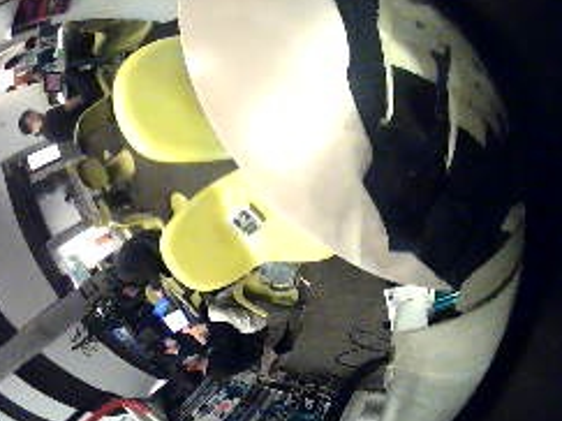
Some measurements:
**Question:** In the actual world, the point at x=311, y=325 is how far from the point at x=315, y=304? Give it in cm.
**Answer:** 42.0 centimeters.

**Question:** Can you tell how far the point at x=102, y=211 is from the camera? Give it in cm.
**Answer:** 193.6 centimeters.

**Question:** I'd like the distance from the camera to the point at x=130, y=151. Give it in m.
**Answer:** 1.724 meters.

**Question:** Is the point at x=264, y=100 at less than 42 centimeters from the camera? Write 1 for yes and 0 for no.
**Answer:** 1

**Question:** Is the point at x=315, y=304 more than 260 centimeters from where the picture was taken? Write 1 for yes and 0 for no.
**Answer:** 0

